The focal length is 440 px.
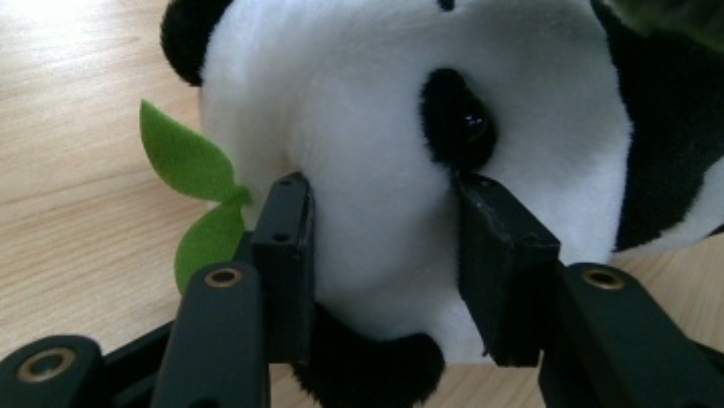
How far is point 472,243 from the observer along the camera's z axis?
0.279 feet

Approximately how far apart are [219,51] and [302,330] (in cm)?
7.1

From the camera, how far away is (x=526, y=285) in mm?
72

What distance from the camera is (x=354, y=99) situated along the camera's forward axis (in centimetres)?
8.6

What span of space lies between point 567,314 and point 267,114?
0.072 m

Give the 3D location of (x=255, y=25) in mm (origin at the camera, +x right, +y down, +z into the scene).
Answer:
(-25, -42, 101)

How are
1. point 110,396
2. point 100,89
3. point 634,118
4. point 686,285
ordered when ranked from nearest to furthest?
point 110,396
point 634,118
point 100,89
point 686,285

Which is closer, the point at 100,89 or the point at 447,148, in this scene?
the point at 447,148

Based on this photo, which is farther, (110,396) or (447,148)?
(447,148)

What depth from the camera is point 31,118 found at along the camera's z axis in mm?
158

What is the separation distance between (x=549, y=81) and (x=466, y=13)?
0.027m

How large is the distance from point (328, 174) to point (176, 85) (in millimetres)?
136

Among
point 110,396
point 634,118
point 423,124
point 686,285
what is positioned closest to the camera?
point 110,396

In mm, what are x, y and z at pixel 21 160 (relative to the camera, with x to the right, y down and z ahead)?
(-120, -15, 148)

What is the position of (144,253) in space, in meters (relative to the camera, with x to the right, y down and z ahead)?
(-0.073, 0.017, 0.144)

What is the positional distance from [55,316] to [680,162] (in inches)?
6.89

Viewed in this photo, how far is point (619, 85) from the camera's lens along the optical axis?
0.107 m

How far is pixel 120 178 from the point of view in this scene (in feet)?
0.514

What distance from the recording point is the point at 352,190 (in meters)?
0.089

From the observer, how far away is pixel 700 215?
121mm

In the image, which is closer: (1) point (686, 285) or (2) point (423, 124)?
(2) point (423, 124)

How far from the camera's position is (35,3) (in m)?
0.192
